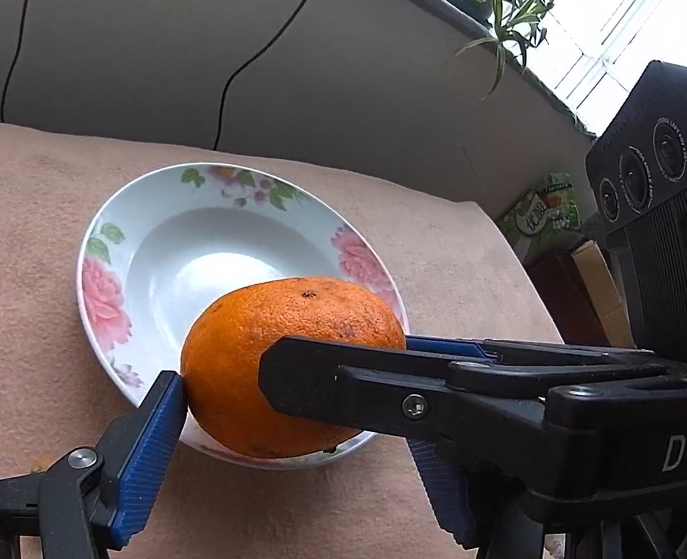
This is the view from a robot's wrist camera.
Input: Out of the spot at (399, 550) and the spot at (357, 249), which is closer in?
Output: spot at (399, 550)
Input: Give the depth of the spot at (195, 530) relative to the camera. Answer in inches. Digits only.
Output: 5.4
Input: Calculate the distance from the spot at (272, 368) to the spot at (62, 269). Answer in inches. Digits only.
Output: 5.9
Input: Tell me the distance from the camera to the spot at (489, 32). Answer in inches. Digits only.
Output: 18.8
